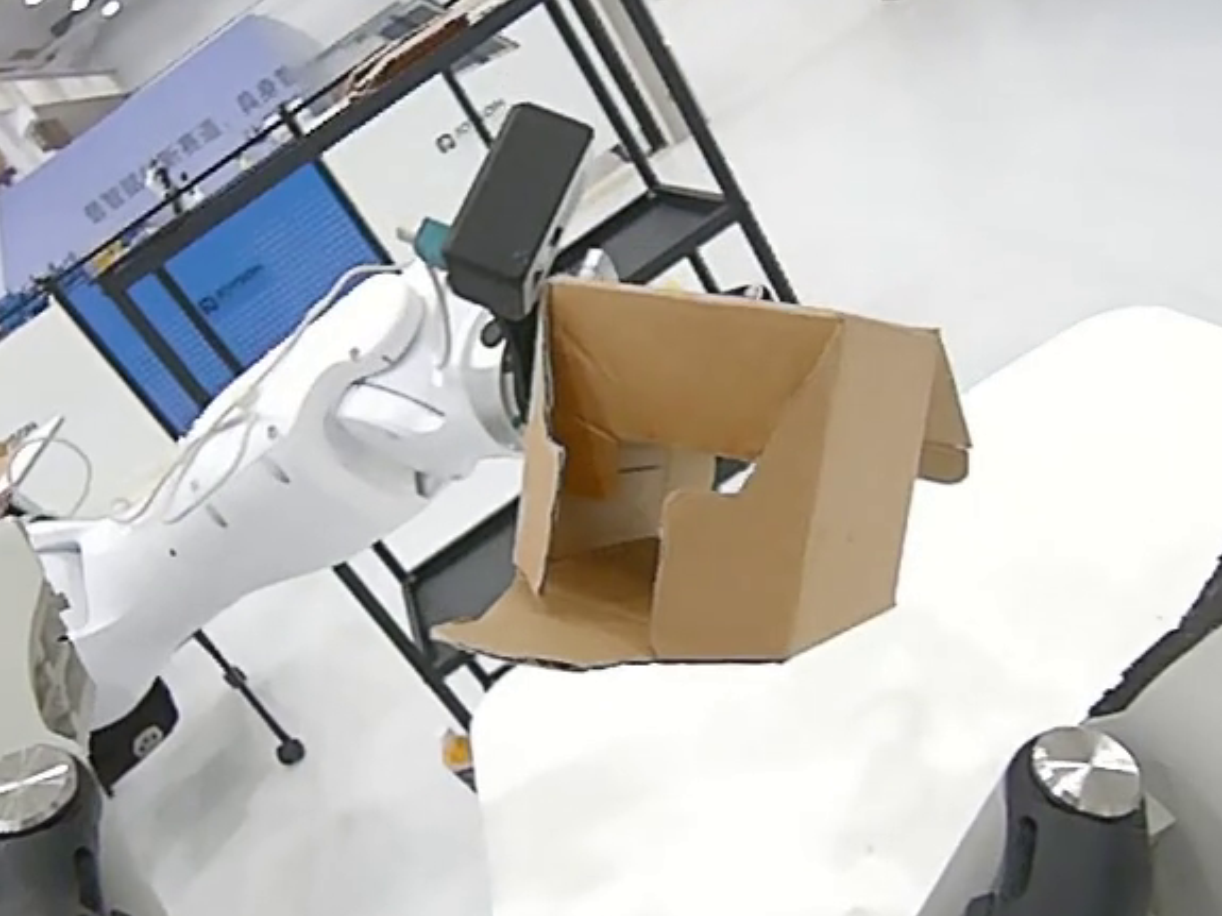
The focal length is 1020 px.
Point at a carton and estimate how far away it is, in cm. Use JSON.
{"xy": [740, 517], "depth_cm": 23.0}
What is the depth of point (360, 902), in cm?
180.7
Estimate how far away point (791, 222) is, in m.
3.284
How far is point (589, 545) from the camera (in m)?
0.273
